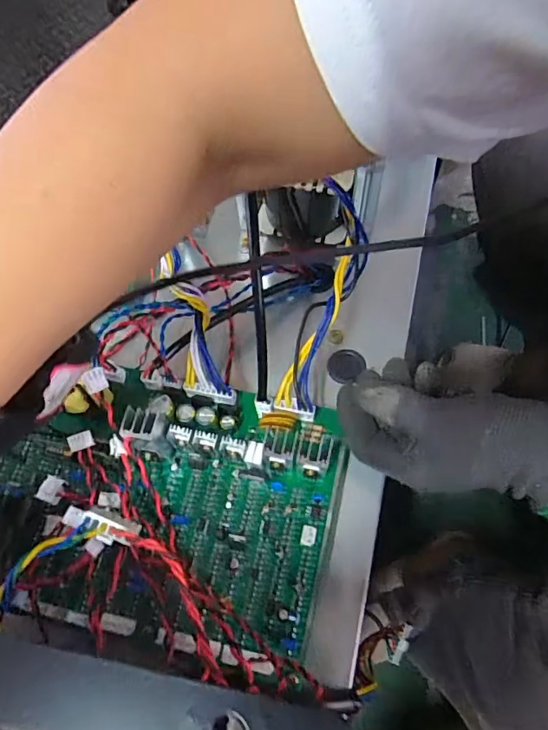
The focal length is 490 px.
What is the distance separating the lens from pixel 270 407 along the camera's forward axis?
33.4 cm

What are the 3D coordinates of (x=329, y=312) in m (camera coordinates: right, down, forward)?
(0.038, -0.034, 0.335)

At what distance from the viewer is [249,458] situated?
0.316 meters

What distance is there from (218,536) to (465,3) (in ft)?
0.935

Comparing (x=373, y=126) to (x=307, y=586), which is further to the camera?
(x=307, y=586)

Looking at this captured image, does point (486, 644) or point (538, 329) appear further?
point (538, 329)

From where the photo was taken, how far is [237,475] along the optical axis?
0.327 meters

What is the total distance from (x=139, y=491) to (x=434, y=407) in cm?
19.9

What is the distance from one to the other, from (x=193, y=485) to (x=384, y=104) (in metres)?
0.253

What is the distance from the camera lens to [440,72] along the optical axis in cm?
14.2

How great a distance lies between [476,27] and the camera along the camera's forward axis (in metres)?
0.133

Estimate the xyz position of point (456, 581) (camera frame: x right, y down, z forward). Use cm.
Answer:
(17.5, 20.9, 45.2)

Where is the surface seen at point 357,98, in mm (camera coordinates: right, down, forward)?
(25, -78, 150)

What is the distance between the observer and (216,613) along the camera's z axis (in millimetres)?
258

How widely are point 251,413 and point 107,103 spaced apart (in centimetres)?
22.8

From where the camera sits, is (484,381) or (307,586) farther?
(484,381)

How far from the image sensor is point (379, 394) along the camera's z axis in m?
0.293

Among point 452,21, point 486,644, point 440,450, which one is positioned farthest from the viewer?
point 486,644

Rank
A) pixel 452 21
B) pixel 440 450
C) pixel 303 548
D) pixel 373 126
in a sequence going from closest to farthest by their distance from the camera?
pixel 452 21 < pixel 373 126 < pixel 440 450 < pixel 303 548

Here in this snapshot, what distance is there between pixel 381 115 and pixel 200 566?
266 mm

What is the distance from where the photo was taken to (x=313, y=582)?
0.297 metres

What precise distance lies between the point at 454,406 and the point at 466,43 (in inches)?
7.32

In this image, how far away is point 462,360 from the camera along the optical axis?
774mm
